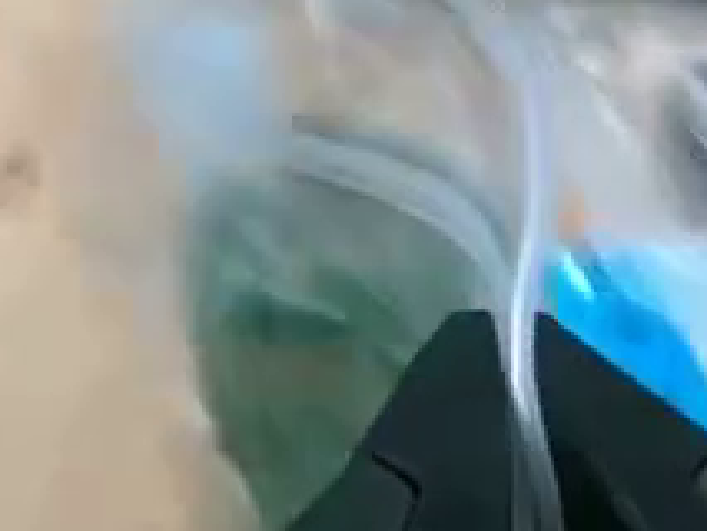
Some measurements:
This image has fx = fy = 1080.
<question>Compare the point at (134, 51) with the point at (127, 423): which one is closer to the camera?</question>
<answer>The point at (127, 423)</answer>
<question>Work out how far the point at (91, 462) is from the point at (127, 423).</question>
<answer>1.8 cm</answer>
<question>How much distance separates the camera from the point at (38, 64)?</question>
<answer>49.4 cm</answer>
